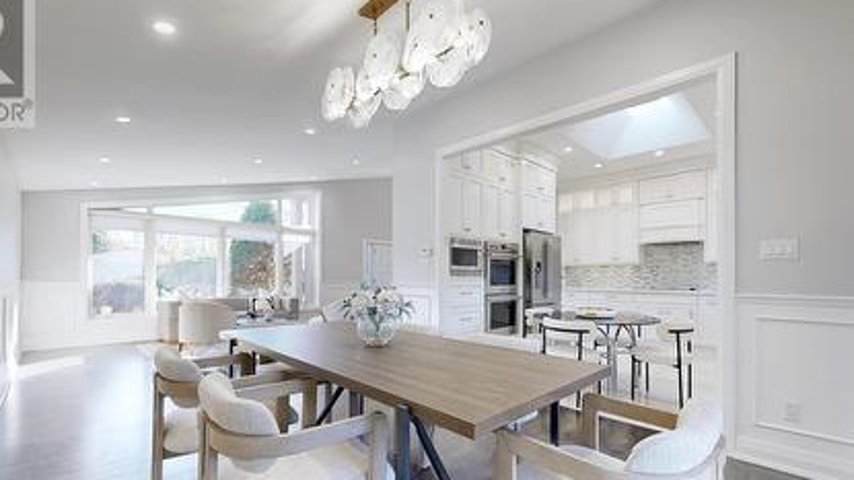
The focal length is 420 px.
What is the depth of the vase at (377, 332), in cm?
209.6
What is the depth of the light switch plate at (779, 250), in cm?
229.5
